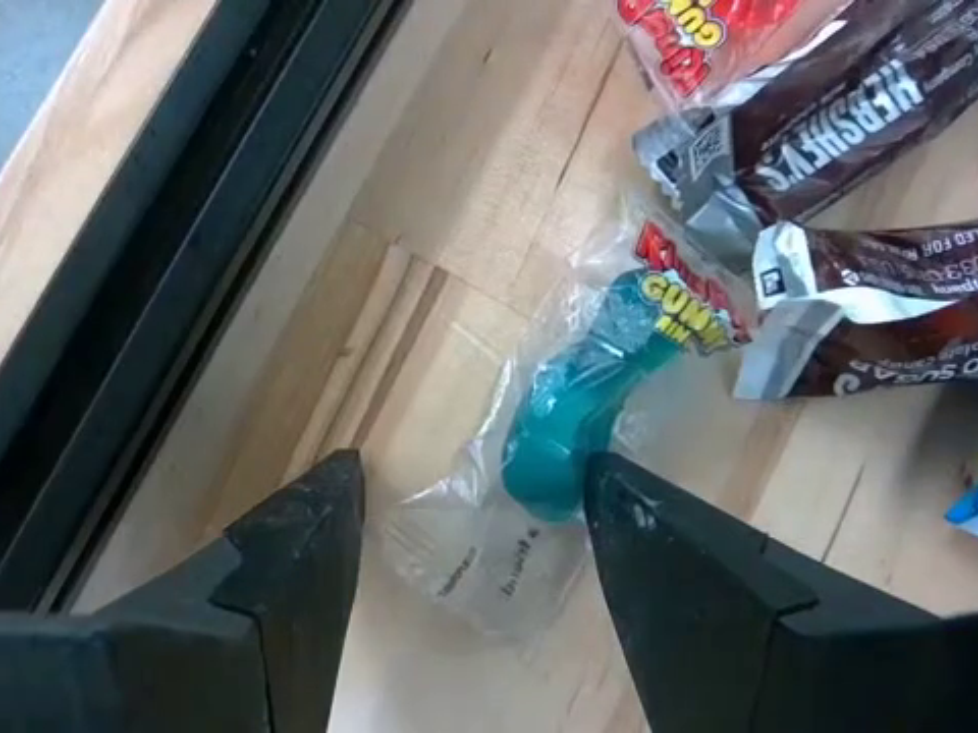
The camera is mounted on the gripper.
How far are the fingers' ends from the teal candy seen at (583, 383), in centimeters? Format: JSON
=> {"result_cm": 2.4}
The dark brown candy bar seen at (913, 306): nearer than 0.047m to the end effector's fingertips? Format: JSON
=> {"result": false}
